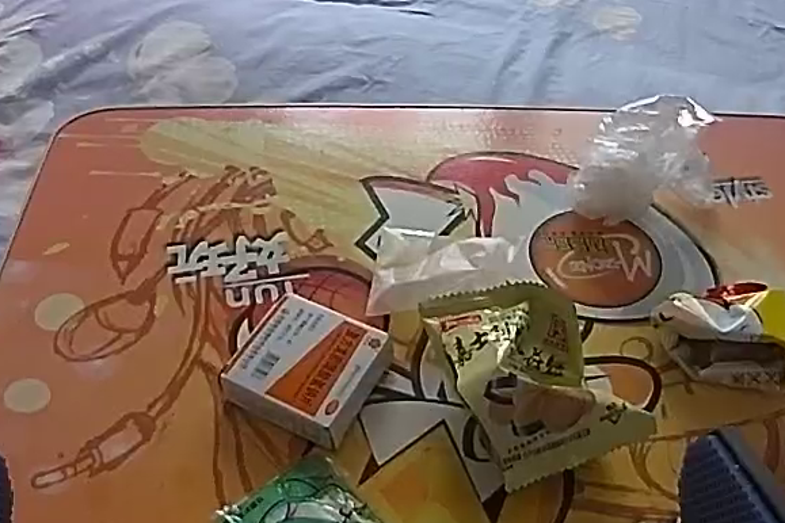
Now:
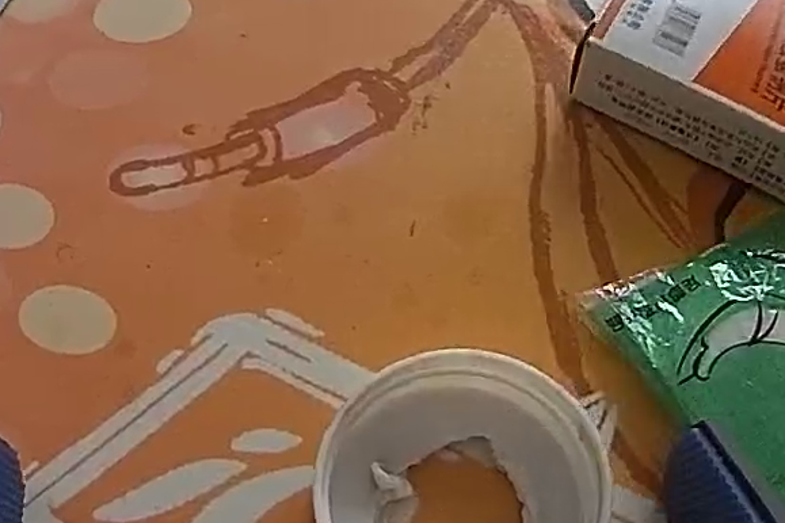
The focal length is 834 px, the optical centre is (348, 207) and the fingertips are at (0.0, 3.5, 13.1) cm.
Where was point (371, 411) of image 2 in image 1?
out of view
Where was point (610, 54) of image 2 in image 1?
[237, 391]
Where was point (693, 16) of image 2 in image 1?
[275, 359]
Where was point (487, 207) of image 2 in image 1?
[192, 472]
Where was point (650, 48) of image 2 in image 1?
[249, 378]
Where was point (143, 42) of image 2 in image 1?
[30, 412]
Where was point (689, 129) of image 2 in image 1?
[276, 417]
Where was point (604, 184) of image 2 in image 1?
[247, 451]
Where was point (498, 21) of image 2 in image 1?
[196, 374]
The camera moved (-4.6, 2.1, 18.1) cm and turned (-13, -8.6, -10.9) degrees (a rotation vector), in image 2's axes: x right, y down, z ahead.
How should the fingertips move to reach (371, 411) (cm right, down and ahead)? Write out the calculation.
Same point in image 1: out of view, so can't triangulate
Estimated depth ≈ 11.8 cm
Right of the camera = (x - centre x) · depth / focal length = (371 - 348) · 11.8 / 834 = 0.3 cm
Down from the camera = (y - centre y) · depth / focal length = (411 - 207) · 11.8 / 834 = 2.9 cm
From the fingertips = (right, down, depth) - fingertips = (0.3, 2.9, 11.8) - (0.0, 3.5, 13.1) = (0.3, -0.6, -1.3) cm
Between the fingers? yes
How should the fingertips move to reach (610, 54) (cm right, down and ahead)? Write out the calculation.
Same point in image 1: (237, 391)
Lens distortion: small
Corrected for the turn = (237, 391) rotated by (13, 8.6, 10.9) degrees = (350, 187)
Shift in x = 350 - 610 = -260 px
Pixels from centre = 350 - 348 = 2 px
Depth = (focal length · move right - pixels from centre · move ahead) / shift = (834 · (-4.6) - 2 · 18.1) / (-260) = (-3836.4 - 36.2) / (-260) = -3872.6 / (-260) = 14.9 cm
Right of the camera ≈ 4.9 cm
Down from the camera ≈ -2.9 cm
From the fingertips = (right, down, depth) - fingertips = (4.9, -2.9, 14.9) - (0.0, 3.5, 13.1) = (4.9, -6.4, 1.8) cm
Between the fingers? no
